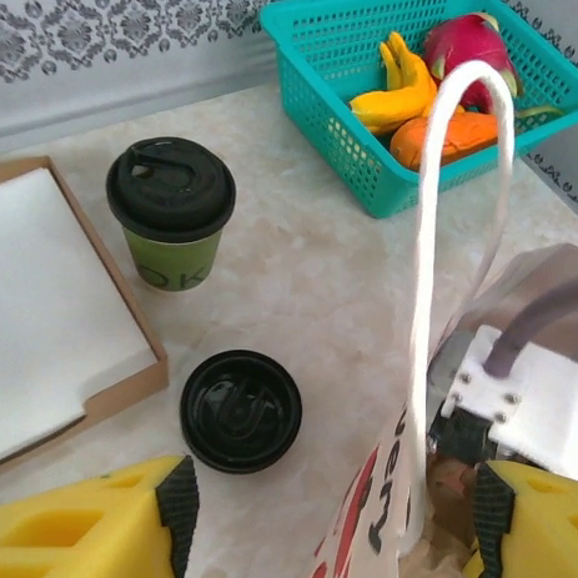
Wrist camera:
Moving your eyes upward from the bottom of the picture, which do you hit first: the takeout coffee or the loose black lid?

the loose black lid

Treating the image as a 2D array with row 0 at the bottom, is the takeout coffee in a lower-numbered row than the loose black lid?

no

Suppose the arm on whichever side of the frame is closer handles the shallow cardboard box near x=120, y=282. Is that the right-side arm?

no

